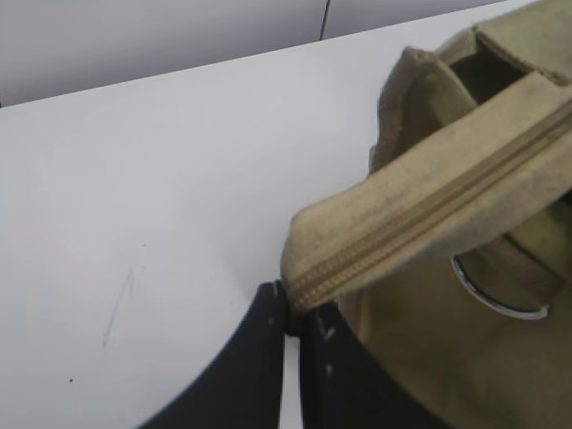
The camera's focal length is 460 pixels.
Question: At what distance from the camera does point x=93, y=374 appear? Report lengths in centimetres. Use a full sentence.
Answer: The scene depth at point x=93, y=374 is 25.0 cm.

Question: How far is point x=14, y=369 away from point x=306, y=353? Report lengths in centimetres. Use a full sentence.
Answer: The distance from point x=14, y=369 to point x=306, y=353 is 21.9 cm.

Question: Point x=185, y=380 — depth? Report lengths in centimetres. Use a full sentence.
Answer: The estimated depth of point x=185, y=380 from the camera is 25.4 cm.

Question: depth of point x=14, y=369
Report lengths in centimetres. Use a full sentence.
Answer: The z-distance from the camera to point x=14, y=369 is 24.6 cm.

Question: Which one is deeper in the image, point x=164, y=111 or point x=306, y=353? Use a full sentence.
Answer: Comparing point x=306, y=353 with point x=164, y=111, the object at greater depth is point x=164, y=111.

